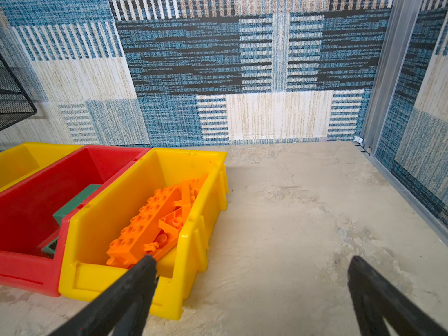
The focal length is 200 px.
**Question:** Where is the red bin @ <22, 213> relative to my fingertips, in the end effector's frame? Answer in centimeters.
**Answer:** Shift 27.5 cm left, 7.3 cm down and 12.4 cm forward.

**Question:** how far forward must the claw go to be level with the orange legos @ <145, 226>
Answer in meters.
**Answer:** I'd say 0.104 m.

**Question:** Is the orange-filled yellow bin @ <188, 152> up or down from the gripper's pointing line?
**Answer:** Move the gripper down.

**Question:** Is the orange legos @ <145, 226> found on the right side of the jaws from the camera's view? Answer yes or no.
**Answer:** No

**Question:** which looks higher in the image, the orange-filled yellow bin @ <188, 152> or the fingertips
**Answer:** In the image, the orange-filled yellow bin @ <188, 152> appears higher than the fingertips.

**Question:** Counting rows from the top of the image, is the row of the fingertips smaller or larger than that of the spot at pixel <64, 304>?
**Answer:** The row number is smaller for the fingertips.

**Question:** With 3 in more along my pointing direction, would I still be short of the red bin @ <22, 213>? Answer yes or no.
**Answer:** Yes

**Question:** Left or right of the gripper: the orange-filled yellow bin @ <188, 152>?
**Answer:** Going by the photo, left.

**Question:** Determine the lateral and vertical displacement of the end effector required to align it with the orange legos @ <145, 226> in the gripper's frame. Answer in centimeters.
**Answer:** It's 11.7 cm left and 7.3 cm down.

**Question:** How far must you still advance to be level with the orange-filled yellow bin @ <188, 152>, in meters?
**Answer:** Around 0.199 m forward.

